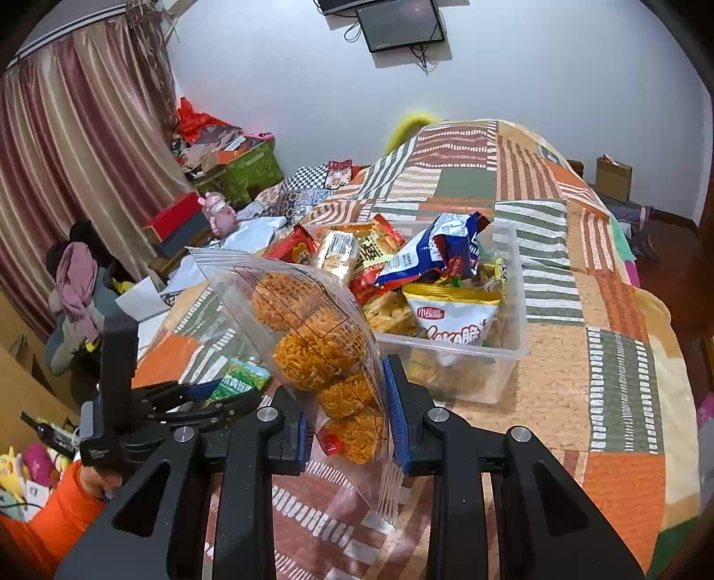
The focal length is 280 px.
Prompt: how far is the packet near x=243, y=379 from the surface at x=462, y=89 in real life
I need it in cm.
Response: 155.6 cm.

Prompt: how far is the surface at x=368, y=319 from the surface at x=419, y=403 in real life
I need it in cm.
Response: 14.7 cm.

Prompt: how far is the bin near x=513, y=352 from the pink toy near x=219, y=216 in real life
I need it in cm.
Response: 116.2 cm.

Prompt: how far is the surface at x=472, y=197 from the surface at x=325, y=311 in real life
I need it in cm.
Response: 41.1 cm.

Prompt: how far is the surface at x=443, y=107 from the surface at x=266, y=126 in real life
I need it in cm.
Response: 116.4 cm.

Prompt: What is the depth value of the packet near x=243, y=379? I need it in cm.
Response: 25.1 cm.

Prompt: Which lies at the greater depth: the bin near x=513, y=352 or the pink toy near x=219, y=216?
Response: The pink toy.

